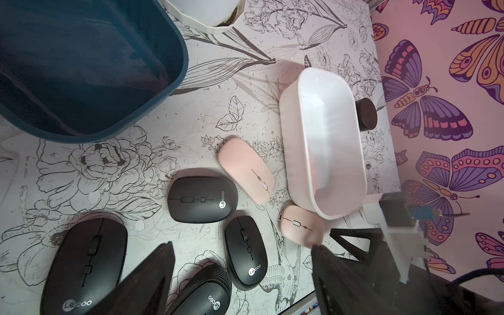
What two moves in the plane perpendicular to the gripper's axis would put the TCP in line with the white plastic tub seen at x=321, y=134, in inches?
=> Aligning the claw with the white plastic tub seen at x=321, y=134 in the gripper frame takes 6.8 inches to the right and 2.0 inches down.
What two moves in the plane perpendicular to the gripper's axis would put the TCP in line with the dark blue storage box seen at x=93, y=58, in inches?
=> The gripper should go 7.2 inches to the left and 3.5 inches up.
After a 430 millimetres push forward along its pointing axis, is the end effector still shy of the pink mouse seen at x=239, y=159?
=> no
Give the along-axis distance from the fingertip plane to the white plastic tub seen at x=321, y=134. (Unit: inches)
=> Approx. 12.1 inches.
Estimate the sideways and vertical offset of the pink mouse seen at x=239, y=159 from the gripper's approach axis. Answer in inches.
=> To center the pink mouse seen at x=239, y=159 on the tool axis, the gripper moves 0.3 inches to the left and 1.6 inches down.
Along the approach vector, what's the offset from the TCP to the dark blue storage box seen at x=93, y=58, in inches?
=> Something like 7.0 inches.
